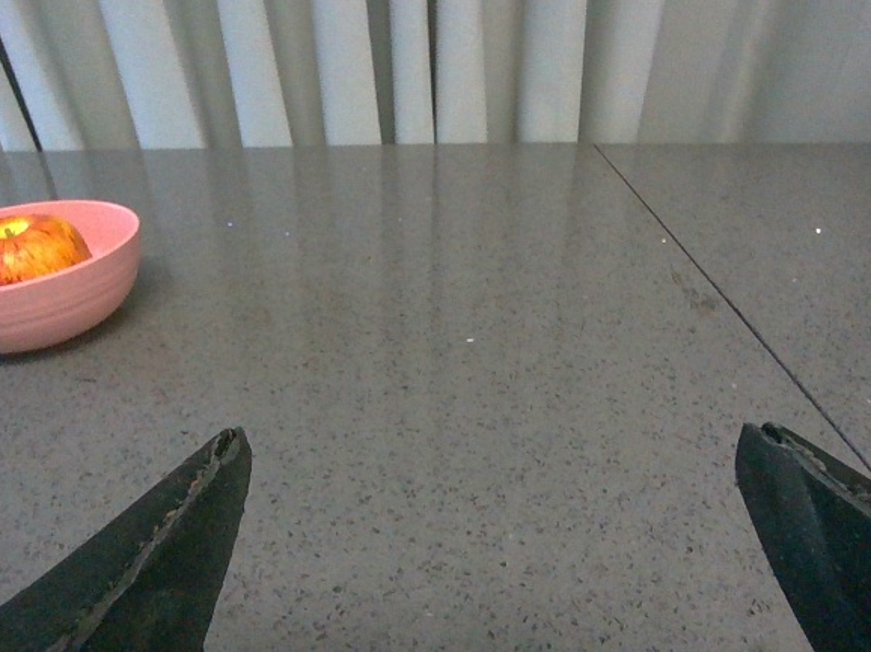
If the gripper moves 10 centimetres in the direction it points, is it still short of the pink bowl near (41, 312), or not? yes
Is the apple sitting left or right of the fingertips? left
Sideways distance, fingertips to the pink bowl? left 20.6 centimetres
